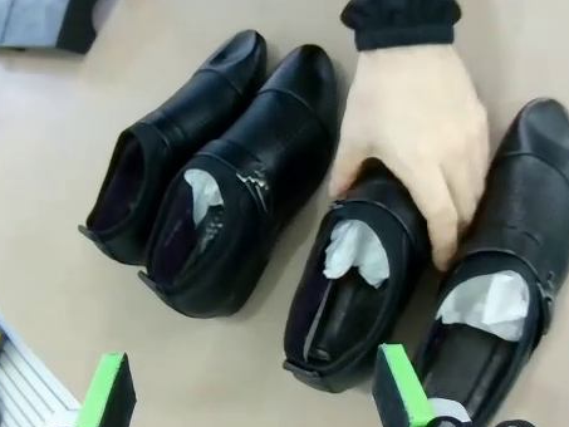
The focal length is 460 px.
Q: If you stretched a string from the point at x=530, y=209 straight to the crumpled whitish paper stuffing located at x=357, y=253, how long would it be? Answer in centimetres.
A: approximately 12.5 centimetres
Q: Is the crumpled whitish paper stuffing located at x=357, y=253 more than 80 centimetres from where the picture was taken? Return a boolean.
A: false
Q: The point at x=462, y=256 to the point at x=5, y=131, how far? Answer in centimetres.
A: approximately 74.7 centimetres
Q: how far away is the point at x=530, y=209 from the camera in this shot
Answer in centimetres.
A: approximately 27.8 centimetres
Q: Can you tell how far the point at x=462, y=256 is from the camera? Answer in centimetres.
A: approximately 26.9 centimetres
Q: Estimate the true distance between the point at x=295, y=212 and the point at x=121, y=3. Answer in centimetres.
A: approximately 48.1 centimetres
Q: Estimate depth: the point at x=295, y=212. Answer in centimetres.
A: approximately 40.0 centimetres
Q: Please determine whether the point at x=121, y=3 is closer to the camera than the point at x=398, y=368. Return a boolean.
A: false
